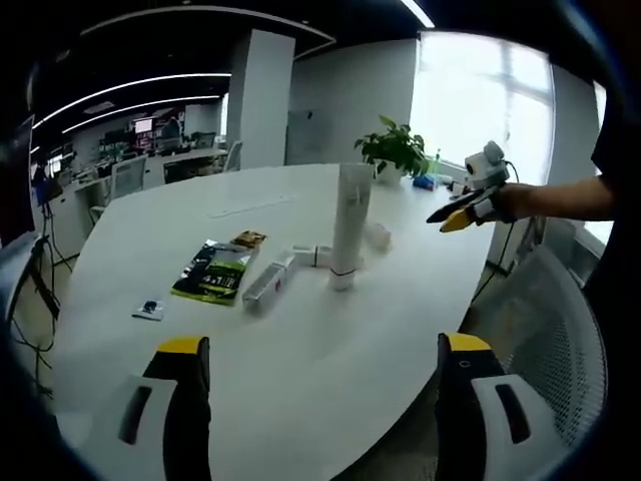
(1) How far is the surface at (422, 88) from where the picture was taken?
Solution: About 1.88m.
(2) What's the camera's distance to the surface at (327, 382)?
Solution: About 0.19m.
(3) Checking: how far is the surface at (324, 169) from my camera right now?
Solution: About 1.25m.
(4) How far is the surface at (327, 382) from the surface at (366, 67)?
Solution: About 3.36m.
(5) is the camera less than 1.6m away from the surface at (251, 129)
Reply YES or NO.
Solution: NO.
